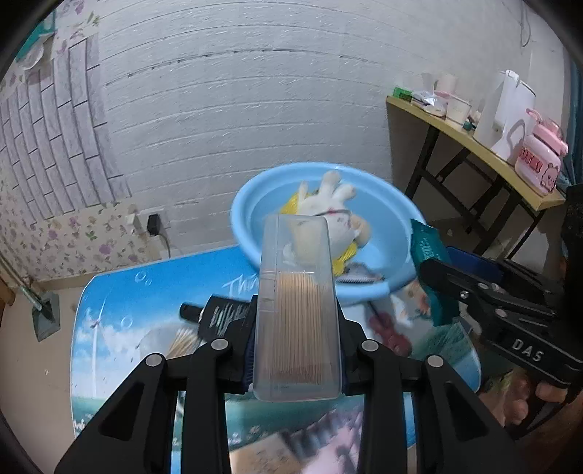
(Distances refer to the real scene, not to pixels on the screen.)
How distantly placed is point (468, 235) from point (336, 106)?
134.4cm

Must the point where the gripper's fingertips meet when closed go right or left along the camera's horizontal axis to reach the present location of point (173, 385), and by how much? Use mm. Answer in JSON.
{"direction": "left", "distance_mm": 44}

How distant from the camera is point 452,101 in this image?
0.378 m

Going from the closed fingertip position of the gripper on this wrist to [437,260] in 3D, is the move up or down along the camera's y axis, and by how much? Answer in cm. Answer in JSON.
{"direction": "up", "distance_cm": 2.4}

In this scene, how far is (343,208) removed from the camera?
0.863ft

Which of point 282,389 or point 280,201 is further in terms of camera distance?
point 280,201

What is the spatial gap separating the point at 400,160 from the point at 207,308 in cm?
88.9

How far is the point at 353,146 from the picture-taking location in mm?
715

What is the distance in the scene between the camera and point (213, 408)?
0.046 metres

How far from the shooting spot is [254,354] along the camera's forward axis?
0.075 m

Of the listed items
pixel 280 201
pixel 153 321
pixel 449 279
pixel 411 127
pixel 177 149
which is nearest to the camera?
pixel 449 279

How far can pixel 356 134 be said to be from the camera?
26.80 inches

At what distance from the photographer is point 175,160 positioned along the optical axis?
1.917ft

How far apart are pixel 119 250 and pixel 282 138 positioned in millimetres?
798

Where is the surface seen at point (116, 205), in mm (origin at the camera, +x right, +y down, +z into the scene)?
(-631, -135, 608)

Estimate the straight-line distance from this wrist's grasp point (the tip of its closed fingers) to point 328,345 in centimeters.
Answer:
5.4

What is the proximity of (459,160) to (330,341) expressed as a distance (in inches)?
32.72

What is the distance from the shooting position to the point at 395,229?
0.311m

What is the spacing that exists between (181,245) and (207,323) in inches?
27.78

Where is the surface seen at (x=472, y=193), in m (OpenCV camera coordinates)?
(1.154, -0.324, 1.064)

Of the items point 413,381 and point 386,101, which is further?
point 386,101

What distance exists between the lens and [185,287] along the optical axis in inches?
11.33

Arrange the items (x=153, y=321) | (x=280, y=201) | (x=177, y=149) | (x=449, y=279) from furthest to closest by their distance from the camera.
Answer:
(x=177, y=149) → (x=280, y=201) → (x=153, y=321) → (x=449, y=279)

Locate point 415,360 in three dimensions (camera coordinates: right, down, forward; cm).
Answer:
(4.8, 4.6, 6.9)

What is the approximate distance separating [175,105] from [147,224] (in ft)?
1.481

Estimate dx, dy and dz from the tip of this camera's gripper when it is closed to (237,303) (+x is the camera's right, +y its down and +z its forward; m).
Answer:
(-0.065, 0.036, 0.122)

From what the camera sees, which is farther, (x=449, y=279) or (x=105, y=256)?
(x=105, y=256)
